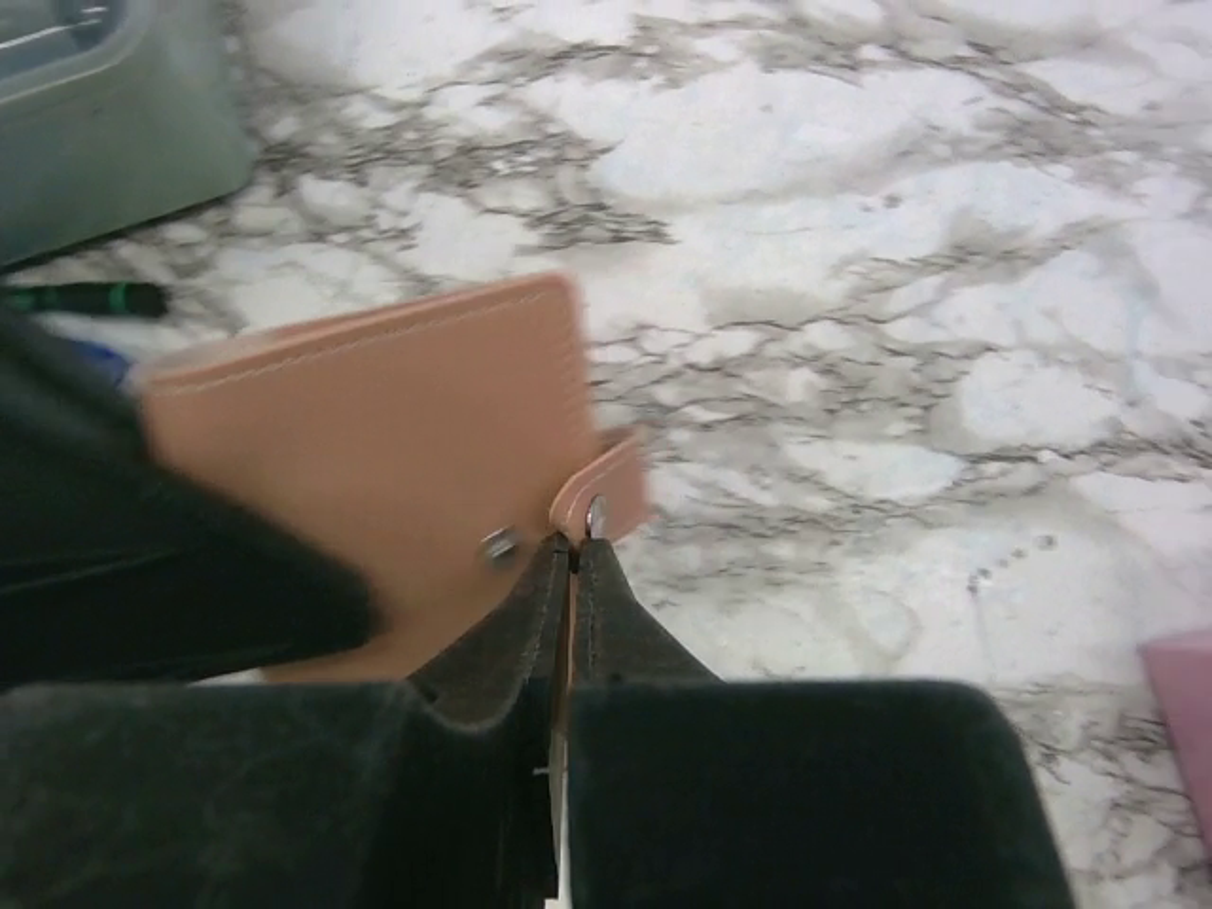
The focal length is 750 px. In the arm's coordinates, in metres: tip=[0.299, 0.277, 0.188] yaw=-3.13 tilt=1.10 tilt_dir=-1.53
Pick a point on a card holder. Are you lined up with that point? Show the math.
Card holder: pixel (419, 436)
Going straight down, the gripper lands at: (628, 596)
Gap right in the image ~ -0.027 m
Gap up in the image ~ 0.020 m
Image right, in the arm's axes = (cos(yaw), sin(yaw)) = (cos(-3.13), sin(-3.13)) = (-1.000, -0.012)
Image up, in the arm's axes = (-sin(yaw), cos(yaw)) = (0.012, -1.000)
Move = gap right * image right + gap up * image up = -0.027 * (-1.000, -0.012) + 0.020 * (0.012, -1.000) = (0.027, -0.020) m
Goal = tip + move = (0.299, 0.277) + (0.027, -0.020) = (0.326, 0.257) m
Distance to move = sqrt(0.027**2 + (-0.020)**2) = 0.034 m
Lined up (within 0.02 m)? 0.034 >= 0.02, so no
